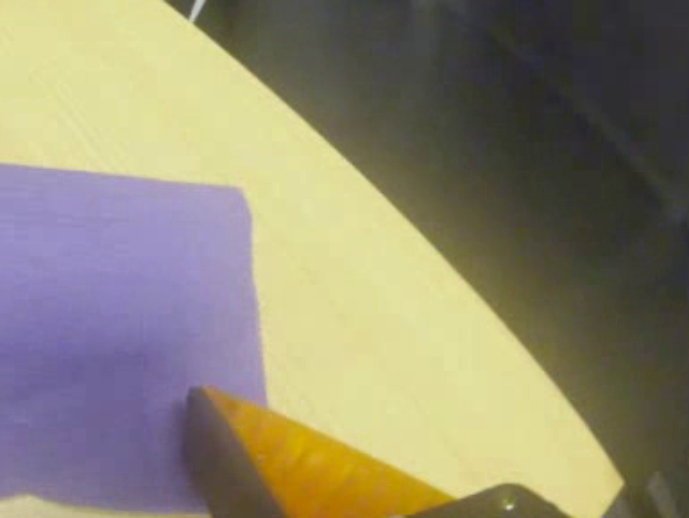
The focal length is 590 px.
Q1. Less than 0.14 m from the camera: is that where the pale wooden table at (20, 49) is? True or false?
A1. false

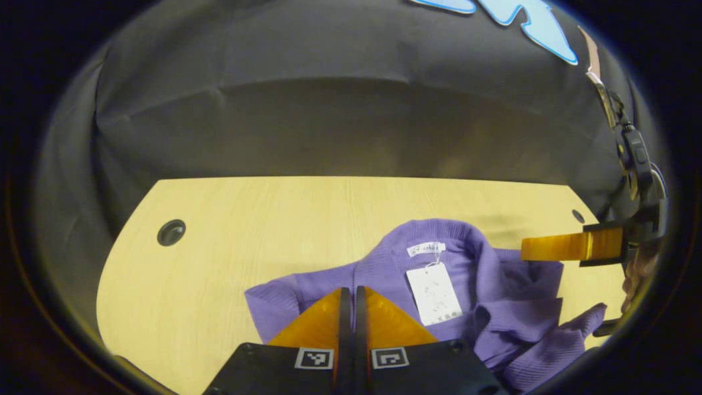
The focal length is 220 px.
Q2. Less than 0.6 m from the camera: is that where the counter at (246, 235) is? True or false?
A2. true

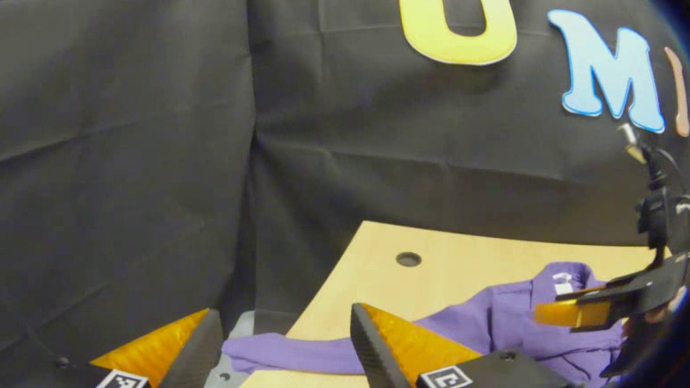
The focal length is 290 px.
Q3. Less than 0.3 m from the camera: is that where the point at (521, 140) is? True or false?
A3. false

